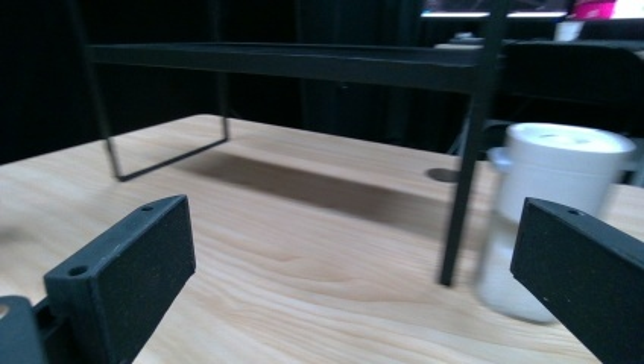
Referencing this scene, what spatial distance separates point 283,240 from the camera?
13.61 inches

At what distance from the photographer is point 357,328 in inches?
9.63

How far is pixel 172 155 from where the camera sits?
0.566 meters

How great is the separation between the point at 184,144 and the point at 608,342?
640 millimetres

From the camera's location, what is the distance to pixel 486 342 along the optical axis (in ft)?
0.768

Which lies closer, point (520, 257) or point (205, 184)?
point (520, 257)

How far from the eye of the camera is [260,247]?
33.3 centimetres

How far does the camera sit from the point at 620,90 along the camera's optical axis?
93.2 centimetres

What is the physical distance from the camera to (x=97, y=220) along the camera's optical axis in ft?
1.227

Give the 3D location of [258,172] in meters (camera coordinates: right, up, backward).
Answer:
(-0.096, 0.015, -0.507)

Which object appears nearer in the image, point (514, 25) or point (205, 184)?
point (205, 184)

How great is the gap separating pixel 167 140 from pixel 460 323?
1.941ft

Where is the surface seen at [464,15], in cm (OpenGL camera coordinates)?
(67.2, 78.3, -154.7)

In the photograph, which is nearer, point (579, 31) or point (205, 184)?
point (205, 184)

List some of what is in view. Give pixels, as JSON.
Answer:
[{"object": "container", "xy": [556, 173]}, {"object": "shelf leg", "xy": [468, 152]}]

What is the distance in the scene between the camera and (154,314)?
0.073 meters

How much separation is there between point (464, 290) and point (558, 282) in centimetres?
22.5

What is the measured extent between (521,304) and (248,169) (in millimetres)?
392
